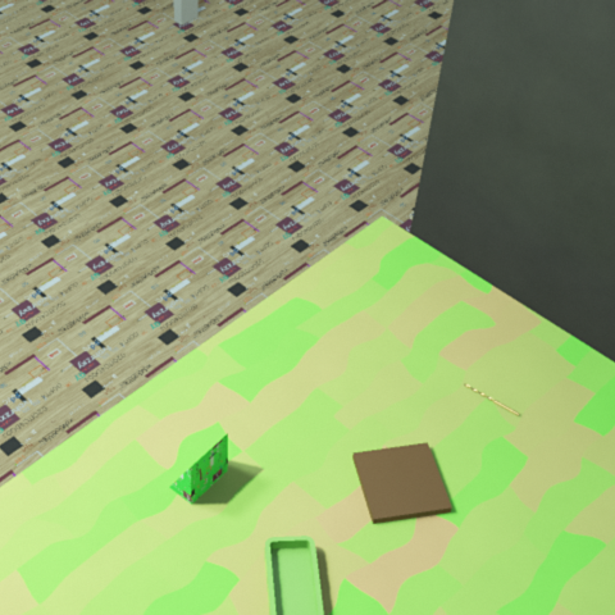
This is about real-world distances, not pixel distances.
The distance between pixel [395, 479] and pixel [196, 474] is 0.187 m.
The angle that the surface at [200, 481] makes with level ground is 90°.
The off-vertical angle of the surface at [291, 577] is 90°.
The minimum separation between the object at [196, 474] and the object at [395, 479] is 0.120 m.
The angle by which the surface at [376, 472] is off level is 0°.
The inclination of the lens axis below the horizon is 47°.
